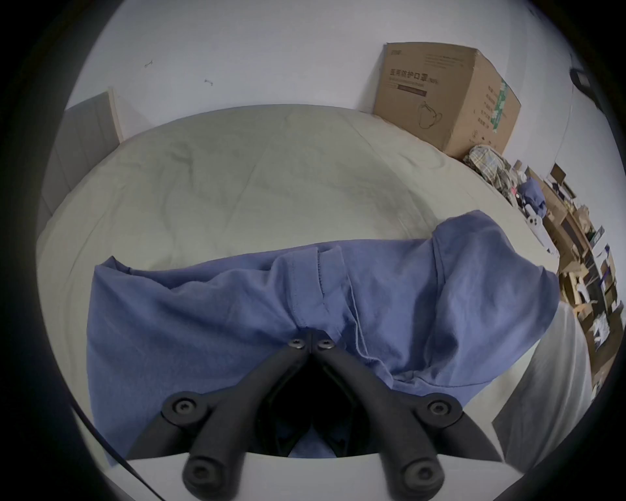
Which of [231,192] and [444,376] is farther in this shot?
[231,192]

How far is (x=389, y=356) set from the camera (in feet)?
0.36

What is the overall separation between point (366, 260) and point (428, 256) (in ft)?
0.23

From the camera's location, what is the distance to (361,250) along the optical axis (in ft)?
0.50

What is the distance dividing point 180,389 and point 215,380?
0.088 feet

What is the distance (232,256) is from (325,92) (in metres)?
1.08

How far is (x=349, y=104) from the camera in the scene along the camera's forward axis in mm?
842

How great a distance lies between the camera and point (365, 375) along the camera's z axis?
0.06 metres

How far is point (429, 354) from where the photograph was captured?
111mm

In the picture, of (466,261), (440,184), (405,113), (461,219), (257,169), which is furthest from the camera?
(405,113)

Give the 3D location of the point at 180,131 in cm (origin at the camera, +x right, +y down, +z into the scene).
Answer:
(-43.4, -39.2, 41.5)

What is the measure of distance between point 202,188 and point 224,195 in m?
0.04

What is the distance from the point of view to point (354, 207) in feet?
0.67

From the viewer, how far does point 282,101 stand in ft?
2.48

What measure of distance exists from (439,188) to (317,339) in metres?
0.35

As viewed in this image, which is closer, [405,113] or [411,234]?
[411,234]

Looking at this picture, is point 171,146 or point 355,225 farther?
point 171,146

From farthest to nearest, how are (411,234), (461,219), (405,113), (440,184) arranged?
1. (405,113)
2. (440,184)
3. (411,234)
4. (461,219)

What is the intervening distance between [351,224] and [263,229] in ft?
0.29

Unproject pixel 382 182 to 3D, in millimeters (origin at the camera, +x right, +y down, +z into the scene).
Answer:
(106, -105, 257)

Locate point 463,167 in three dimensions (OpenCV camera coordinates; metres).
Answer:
(0.537, -0.300, 0.470)

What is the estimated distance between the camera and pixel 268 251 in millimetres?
146

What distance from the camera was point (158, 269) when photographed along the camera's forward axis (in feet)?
0.42
